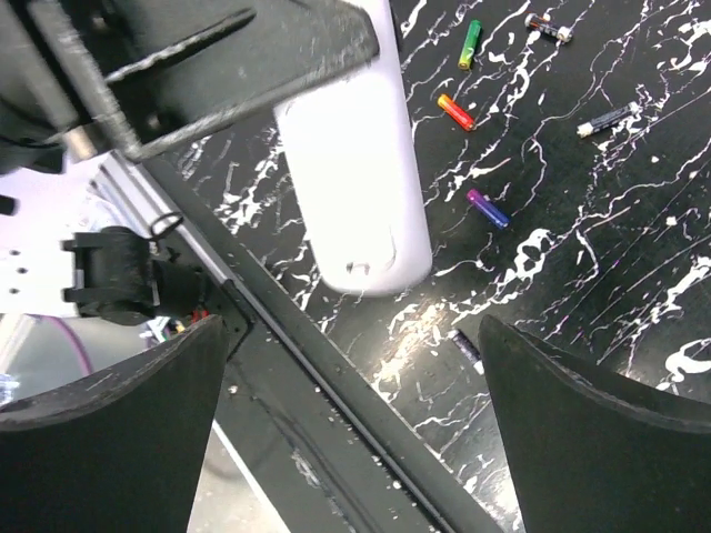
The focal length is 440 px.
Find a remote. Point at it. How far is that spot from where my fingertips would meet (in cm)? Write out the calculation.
Where the fingertips would meet: at (354, 328), depth ≈ 14.9 cm
Remote: at (354, 168), depth ≈ 13.9 cm
Forward = object depth − fingertip depth = 13.9 − 14.9 = -1.0 cm
Right of the fingertips ≈ 0.0 cm
Down from the fingertips ≈ -5.2 cm
Distance = √(forward² + right² + down²) = √((-1.0)² + 0.0² + (-5.2)²) = 5.3 cm
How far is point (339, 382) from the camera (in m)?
0.42
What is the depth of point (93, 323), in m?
0.62
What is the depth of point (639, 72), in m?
0.34
